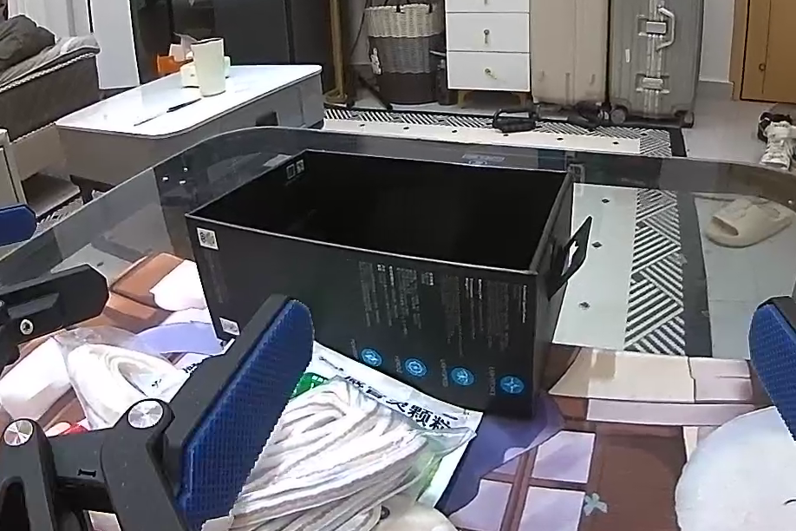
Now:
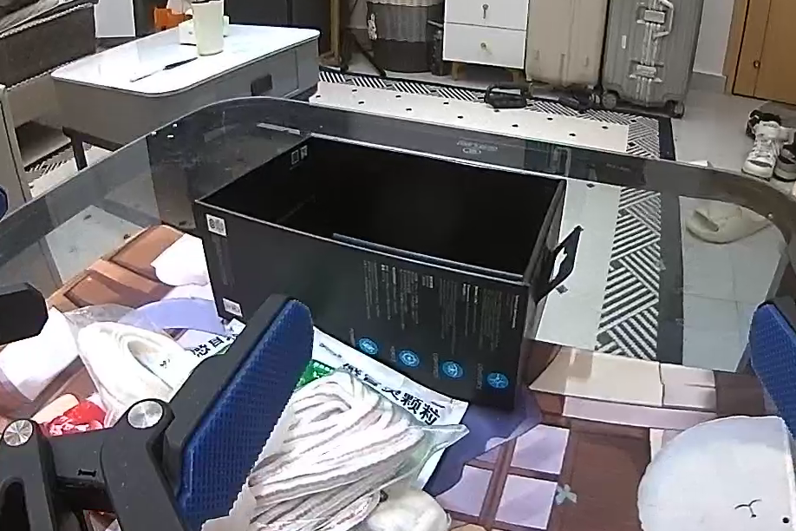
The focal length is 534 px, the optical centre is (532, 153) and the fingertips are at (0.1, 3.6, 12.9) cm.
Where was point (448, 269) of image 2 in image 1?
[450, 266]
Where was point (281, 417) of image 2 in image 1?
[277, 423]
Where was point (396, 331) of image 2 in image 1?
[399, 338]
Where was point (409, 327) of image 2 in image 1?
[412, 332]
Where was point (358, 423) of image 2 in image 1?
[352, 431]
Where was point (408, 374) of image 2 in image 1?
[416, 385]
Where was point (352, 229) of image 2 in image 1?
[355, 244]
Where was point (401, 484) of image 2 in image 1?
[404, 498]
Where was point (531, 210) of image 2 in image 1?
[539, 207]
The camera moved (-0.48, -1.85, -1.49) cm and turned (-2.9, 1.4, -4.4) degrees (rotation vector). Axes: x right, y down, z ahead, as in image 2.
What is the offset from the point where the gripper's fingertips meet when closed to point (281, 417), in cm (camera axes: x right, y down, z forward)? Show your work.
Same point in image 1: (277, 423)
Lens distortion: too large to triangulate
Estimated depth ≈ 15.3 cm
Right of the camera ≈ -8.7 cm
Down from the camera ≈ 9.1 cm
From the fingertips = (right, down, depth) − fingertips = (-8.7, 9.1, 15.3) − (0.1, 3.6, 12.9) = (-8.8, 5.5, 2.4) cm
Between the fingers? no
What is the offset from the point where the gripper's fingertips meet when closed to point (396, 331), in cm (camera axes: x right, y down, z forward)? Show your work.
Same point in image 1: (399, 338)
Lens distortion: small
Without the rotation = (399, 338) rotated by (2.9, -1.4, 4.4) degrees = (375, 298)
Shift in y = 298 − 331 = -33 px
Pixels from centre = 298 − 153 = 145 px
Depth = (focal length × move down − pixels from centre × move ahead) / shift = (534 × (-1.85) − 145 × (-1.49)) / (-33) = (-987.9 − (-216.05)) / (-33) = -771.85 / (-33) = 23.4 cm
Right of the camera ≈ -6.3 cm
Down from the camera ≈ 8.3 cm
From the fingertips = (right, down, depth) − fingertips = (-6.3, 8.3, 23.4) − (0.1, 3.6, 12.9) = (-6.4, 4.7, 10.5) cm
Between the fingers? no
